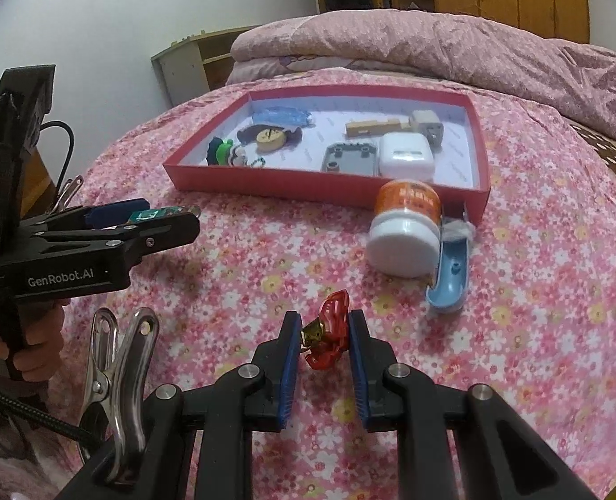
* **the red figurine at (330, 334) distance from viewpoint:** 11.0 cm
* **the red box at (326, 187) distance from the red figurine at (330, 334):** 10.8 cm
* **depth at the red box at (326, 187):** 18.4 cm
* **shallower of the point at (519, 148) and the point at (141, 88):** The point at (519, 148)
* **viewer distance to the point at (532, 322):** 11.1 cm
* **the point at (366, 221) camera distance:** 18.5 cm
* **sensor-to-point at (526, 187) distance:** 16.2 cm
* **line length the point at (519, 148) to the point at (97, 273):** 32.0 cm
